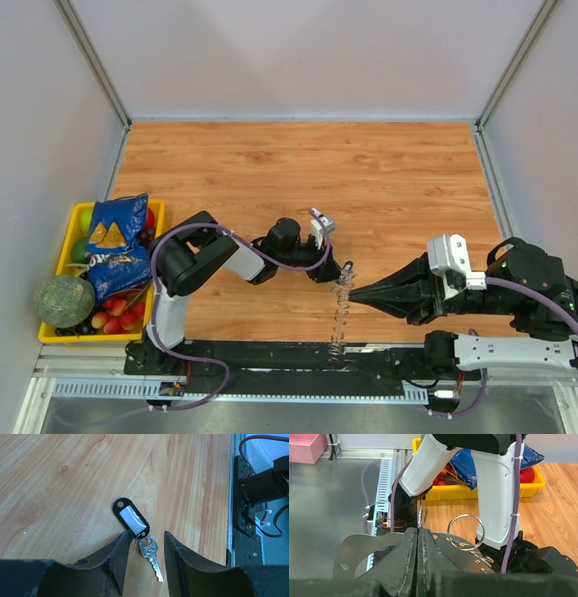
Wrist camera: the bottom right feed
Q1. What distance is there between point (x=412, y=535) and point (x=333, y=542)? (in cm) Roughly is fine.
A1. My estimate is 55 cm.

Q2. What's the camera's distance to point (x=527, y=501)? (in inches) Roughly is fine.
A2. About 30 in from the camera.

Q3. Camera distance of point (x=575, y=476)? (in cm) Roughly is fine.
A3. Looks like 87 cm.

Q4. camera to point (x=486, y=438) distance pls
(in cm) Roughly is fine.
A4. Its depth is about 31 cm.

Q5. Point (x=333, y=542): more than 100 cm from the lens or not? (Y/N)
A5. N

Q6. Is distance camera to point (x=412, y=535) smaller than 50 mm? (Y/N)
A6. N

